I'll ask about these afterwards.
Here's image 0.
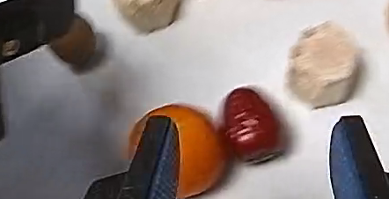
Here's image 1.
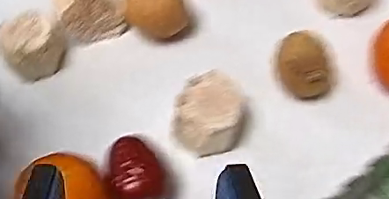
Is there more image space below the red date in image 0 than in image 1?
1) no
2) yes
2) yes
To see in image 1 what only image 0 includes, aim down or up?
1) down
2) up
1) down
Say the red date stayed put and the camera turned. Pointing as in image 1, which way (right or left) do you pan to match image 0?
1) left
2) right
1) left
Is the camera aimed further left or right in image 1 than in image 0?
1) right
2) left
1) right
